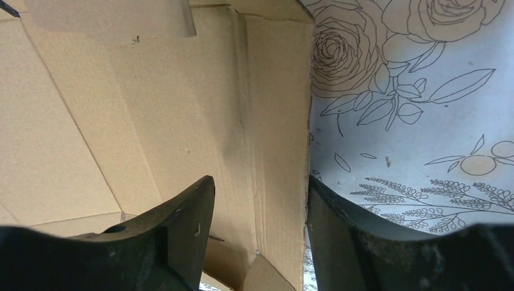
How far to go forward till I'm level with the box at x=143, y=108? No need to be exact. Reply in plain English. 5 centimeters forward.
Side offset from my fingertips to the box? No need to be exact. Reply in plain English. I'd say 7 centimeters left.
